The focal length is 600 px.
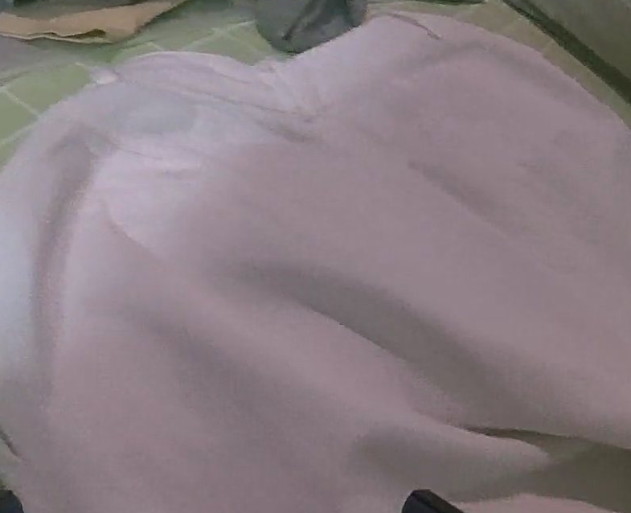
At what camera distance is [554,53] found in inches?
21.14

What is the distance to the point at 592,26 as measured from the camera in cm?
52.6

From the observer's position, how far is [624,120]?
508 mm

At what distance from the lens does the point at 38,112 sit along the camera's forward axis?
0.920 feet

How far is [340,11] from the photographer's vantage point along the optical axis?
387mm

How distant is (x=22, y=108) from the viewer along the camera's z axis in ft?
0.917

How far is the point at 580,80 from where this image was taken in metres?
0.523

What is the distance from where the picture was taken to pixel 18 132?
0.882 ft
